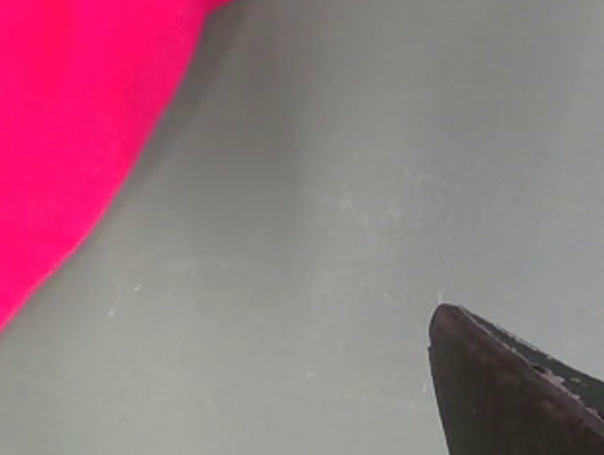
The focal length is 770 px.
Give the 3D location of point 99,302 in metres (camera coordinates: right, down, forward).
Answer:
(-0.059, 0.022, 0.218)

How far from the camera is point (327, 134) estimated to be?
0.704 feet

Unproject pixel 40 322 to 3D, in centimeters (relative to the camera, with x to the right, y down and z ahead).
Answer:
(-7.6, 2.7, 21.6)

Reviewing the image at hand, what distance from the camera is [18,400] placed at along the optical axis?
222mm

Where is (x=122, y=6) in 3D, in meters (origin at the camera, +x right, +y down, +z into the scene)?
(-0.043, -0.053, 0.182)

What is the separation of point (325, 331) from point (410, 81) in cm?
7.6

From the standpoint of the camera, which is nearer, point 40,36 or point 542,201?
point 40,36

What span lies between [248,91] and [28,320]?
0.091 m

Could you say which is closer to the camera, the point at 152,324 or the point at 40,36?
the point at 40,36

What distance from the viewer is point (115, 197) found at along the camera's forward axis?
0.210 meters

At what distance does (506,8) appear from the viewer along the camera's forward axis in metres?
0.212

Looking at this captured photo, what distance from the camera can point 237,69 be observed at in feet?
0.673

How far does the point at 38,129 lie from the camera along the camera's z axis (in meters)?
0.187

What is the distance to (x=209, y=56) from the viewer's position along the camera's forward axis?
20.3 cm

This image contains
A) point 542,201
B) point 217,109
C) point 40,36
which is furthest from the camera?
point 542,201

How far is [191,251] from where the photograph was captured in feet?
0.715

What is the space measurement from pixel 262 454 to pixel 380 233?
79 millimetres

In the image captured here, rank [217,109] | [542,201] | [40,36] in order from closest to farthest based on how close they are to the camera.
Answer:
[40,36], [217,109], [542,201]

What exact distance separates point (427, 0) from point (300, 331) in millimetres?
100

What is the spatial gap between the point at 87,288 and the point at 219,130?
0.193 ft

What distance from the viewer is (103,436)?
0.756ft

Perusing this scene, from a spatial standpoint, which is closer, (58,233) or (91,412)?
(58,233)

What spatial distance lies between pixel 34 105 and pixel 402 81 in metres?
0.098
